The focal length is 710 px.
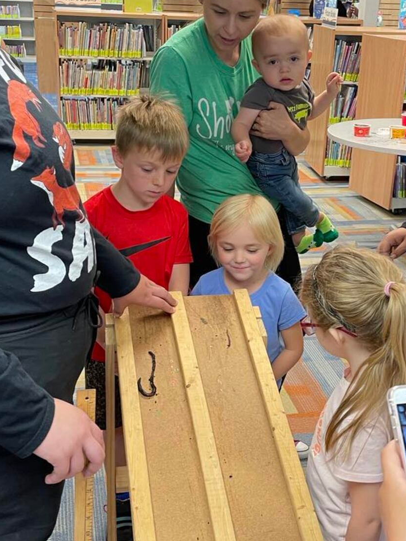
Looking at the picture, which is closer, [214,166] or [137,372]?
[137,372]

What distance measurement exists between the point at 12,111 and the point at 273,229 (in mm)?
1150

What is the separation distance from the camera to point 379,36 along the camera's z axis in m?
6.11

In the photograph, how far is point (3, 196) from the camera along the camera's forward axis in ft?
3.76

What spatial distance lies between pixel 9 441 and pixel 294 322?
1280 mm

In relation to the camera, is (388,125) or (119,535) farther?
(388,125)

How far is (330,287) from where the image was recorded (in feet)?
4.89

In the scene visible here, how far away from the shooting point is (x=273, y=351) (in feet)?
7.57

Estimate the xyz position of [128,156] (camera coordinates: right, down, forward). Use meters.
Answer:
(-0.22, -0.33, 2.13)

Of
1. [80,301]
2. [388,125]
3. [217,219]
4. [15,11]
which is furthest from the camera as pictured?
[15,11]

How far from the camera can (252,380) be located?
63.4 inches

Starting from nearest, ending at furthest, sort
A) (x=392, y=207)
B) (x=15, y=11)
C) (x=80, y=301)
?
(x=80, y=301) → (x=392, y=207) → (x=15, y=11)

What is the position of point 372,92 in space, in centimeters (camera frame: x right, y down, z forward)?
(150, -157, 623)

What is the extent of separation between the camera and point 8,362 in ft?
3.67

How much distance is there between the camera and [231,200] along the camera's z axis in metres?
2.22

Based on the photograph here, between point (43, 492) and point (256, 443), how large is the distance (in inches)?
17.2

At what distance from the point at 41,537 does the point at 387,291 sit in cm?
83

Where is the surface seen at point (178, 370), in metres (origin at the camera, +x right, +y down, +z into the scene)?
(-0.05, 0.23, 1.62)

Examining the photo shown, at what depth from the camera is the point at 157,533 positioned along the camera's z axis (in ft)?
4.26

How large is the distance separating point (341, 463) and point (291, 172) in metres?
1.42

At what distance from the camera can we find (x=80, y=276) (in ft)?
4.32

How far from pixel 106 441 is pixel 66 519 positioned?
0.74 meters
